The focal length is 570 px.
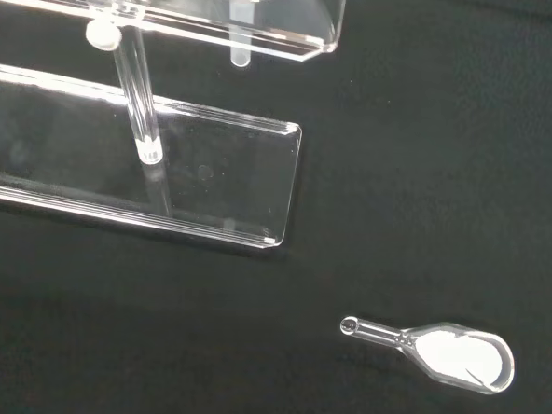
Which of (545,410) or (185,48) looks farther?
(185,48)

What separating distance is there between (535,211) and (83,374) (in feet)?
1.056

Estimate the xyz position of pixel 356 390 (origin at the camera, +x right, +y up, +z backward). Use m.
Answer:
(0.049, -0.111, -0.345)

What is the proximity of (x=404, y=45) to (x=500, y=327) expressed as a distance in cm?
23.2

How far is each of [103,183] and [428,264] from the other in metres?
0.226

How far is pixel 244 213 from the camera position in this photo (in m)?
0.385

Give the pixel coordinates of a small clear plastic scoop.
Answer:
(439, 351)

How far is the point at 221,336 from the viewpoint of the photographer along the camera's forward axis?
351mm

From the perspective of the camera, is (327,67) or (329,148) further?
(327,67)

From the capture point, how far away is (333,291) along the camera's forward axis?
0.370 meters

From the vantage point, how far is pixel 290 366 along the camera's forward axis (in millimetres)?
347

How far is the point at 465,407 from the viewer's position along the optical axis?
1.141 feet

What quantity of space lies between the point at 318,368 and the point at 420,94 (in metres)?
0.227

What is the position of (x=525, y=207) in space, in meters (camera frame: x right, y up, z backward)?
(0.178, 0.000, -0.411)

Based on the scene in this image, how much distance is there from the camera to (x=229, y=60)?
0.441 metres

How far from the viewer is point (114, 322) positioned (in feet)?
1.141

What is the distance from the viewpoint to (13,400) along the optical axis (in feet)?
1.063
